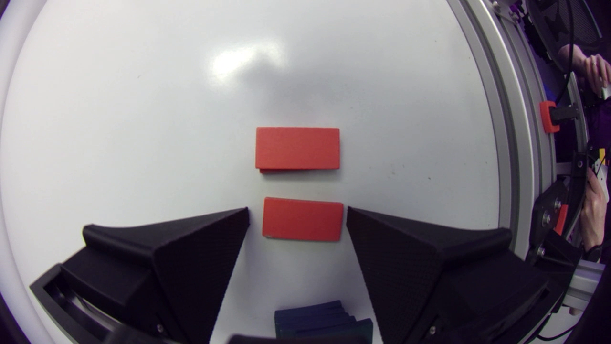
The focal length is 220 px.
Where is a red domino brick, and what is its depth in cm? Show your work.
Position in the image: (298, 219)
Edge pixels: (263, 216), (341, 222)
Apparent size = sqrt((341 - 263)**2 + (222 - 216)**2) = 78 px
True size ~ 4.2 cm
Depth = focal length * true size / apparent size = 220 * 4.2 / 78 = 11.8 cm
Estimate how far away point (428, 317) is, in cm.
4.3
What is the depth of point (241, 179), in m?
0.12
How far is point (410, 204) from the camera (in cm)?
11.8
